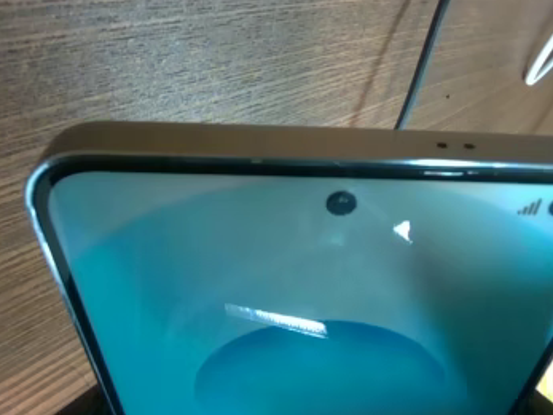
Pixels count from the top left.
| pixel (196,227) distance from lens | 6 centimeters |
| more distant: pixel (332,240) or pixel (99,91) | Pixel (99,91) |
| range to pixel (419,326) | 7 centimeters |
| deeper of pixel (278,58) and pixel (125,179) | Pixel (278,58) |
